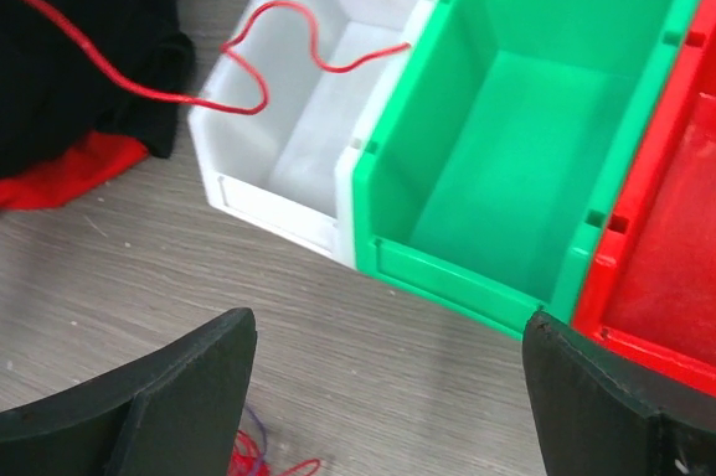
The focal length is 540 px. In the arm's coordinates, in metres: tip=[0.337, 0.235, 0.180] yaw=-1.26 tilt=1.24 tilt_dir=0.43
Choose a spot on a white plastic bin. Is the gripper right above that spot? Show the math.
White plastic bin: at (279, 153)
Going straight down, the gripper lands at: (491, 385)
Gap right in the image ≈ -0.137 m
Gap up in the image ≈ 0.167 m
Image right, in the arm's axes = (cos(yaw), sin(yaw)) = (cos(-1.26), sin(-1.26)) = (0.306, -0.952)
Image up, in the arm's axes = (-sin(yaw), cos(yaw)) = (0.952, 0.306)
Move = gap right · image right + gap up · image up = -0.137 · (0.306, -0.952) + 0.167 · (0.952, 0.306) = (0.117, 0.182) m
Goal = tip + move = (0.337, 0.235) + (0.117, 0.182) = (0.454, 0.417) m
Length of the move = √(0.117² + 0.182²) = 0.216 m
Lined up (within 0.02 m)? 0.216 ≥ 0.02, so no
